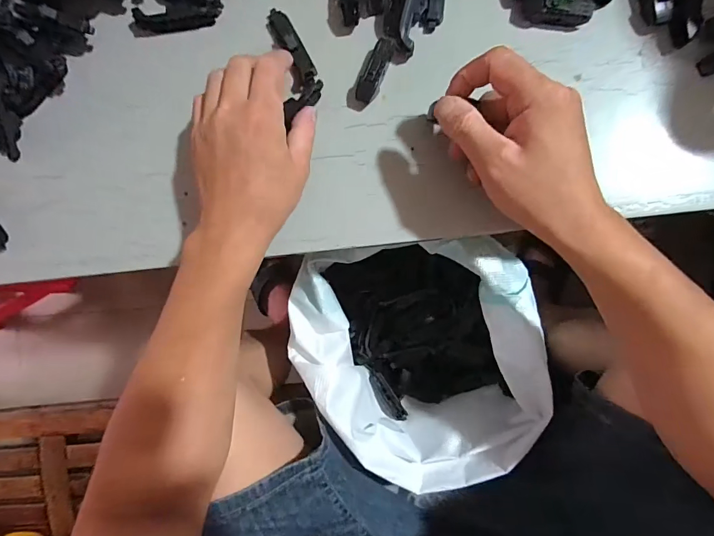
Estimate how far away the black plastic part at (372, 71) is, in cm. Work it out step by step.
Opposite edges: (387, 38), (360, 102)
Real size ≈ 5.9 cm
Size in the image = sqrt((387 - 360)^2 + (102 - 38)^2) = 69 px
Focal length ≈ 390 px
Distance from the camera = focal length * real size / size in the image = 390 * 5.9 / 69 = 33.3 cm
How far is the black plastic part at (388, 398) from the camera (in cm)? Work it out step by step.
Opposite edges: (371, 370), (400, 421)
Real size ≈ 7.7 cm
Size in the image = sqrt((400 - 371)^2 + (421 - 370)^2) = 59 px
Distance from the camera = focal length * real size / size in the image = 390 * 7.7 / 59 = 50.9 cm
